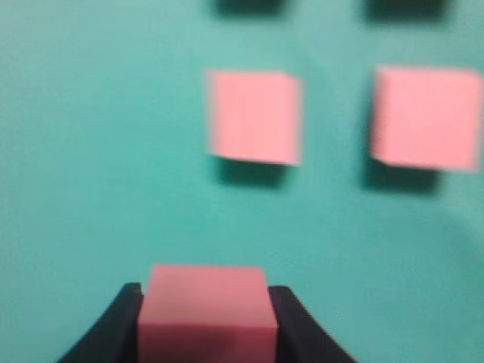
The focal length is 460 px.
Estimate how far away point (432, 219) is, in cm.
18.9
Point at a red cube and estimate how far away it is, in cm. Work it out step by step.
Pixel: (206, 336)
Opposite edges: (138, 345), (275, 345)
Span in pixels = 275 - 138 = 137 px
Actual span ~ 2.9 cm
Depth = focal length * actual span / span in pixels = 460 * 2.9 / 137 = 9.7 cm
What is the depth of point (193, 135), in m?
0.20
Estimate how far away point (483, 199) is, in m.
0.18
